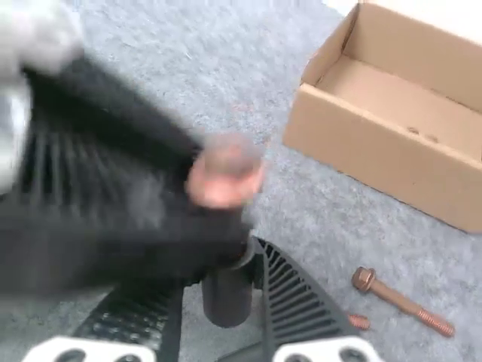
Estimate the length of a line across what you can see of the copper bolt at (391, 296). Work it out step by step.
True size ~ 7.8 cm
Opposite edges: (355, 272), (451, 336)
Size in pixels = sqrt((451 - 355)**2 + (336 - 272)**2) = 115 px
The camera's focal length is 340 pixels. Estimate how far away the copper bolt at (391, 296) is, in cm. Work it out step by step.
Distance from the camera = focal length * true size / size in pixels = 340 * 7.8 / 115 = 23.1 cm
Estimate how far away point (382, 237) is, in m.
0.28
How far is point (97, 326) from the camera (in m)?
0.08
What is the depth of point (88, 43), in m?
0.36
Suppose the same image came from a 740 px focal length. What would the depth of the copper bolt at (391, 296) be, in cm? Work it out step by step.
Distance from the camera = focal length * true size / size in pixels = 740 * 7.8 / 115 = 50.2 cm
